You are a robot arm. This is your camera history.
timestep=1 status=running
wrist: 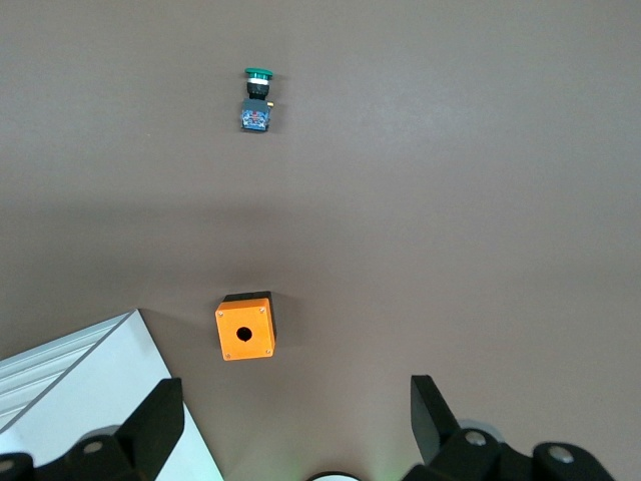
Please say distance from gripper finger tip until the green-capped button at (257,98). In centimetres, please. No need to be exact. 44cm.
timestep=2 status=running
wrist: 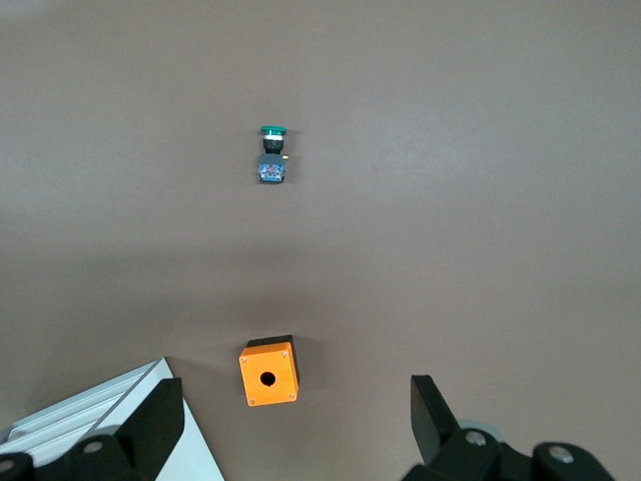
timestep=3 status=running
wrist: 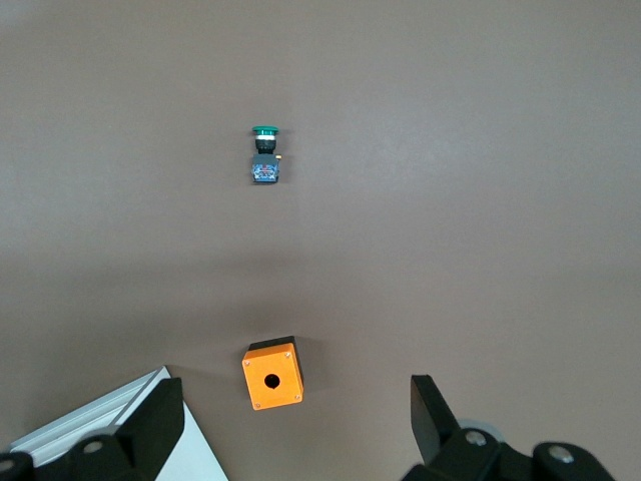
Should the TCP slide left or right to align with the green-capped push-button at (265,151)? Left.
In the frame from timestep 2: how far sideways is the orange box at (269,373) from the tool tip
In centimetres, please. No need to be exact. Left by 6cm.
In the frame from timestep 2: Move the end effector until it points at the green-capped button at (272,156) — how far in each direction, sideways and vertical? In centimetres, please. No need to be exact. Left by 6cm; up by 14cm.
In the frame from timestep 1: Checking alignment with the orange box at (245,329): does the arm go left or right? Left.
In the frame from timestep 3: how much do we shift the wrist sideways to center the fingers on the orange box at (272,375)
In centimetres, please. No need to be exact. Left by 6cm.
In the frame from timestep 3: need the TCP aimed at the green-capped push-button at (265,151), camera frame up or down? Up.
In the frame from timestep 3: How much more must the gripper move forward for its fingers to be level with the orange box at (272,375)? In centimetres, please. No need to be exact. 38cm.
